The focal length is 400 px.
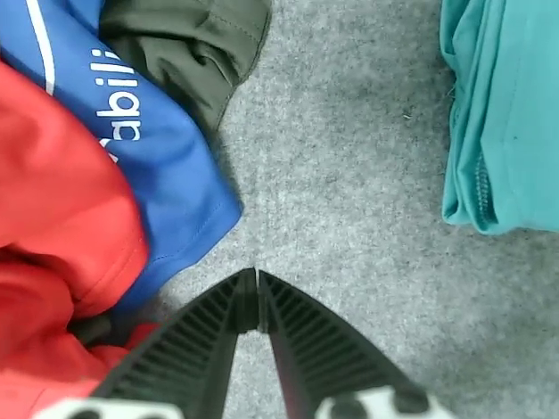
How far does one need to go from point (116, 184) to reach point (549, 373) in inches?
10.53

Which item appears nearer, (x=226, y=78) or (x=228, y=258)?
(x=226, y=78)

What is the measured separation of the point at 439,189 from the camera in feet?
0.73

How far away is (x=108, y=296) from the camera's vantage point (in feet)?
0.68

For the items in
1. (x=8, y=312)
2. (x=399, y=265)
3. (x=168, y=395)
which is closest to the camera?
(x=168, y=395)

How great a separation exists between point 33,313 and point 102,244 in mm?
40

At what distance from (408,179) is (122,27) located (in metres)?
0.17

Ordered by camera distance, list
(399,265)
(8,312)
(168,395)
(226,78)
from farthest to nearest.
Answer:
(399,265), (226,78), (8,312), (168,395)

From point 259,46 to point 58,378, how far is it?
7.09 inches

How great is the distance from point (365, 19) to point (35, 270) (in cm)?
19.8

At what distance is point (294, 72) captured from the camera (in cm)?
21.3

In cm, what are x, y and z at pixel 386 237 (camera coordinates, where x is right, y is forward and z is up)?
(6.1, 23.0, -1.6)

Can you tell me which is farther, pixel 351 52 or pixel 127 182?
pixel 351 52

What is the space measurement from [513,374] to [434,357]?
49 mm

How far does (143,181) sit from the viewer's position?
0.641 ft

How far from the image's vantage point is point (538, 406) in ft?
0.81

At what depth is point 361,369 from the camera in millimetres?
86

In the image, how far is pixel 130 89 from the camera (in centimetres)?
18.8

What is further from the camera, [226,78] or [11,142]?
[226,78]

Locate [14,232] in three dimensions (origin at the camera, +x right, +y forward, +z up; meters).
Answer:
(-0.102, 0.155, -0.009)

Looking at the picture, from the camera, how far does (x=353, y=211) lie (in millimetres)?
228

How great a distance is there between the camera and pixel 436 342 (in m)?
0.24

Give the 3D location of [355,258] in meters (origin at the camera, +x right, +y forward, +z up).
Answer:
(0.044, 0.233, -0.029)
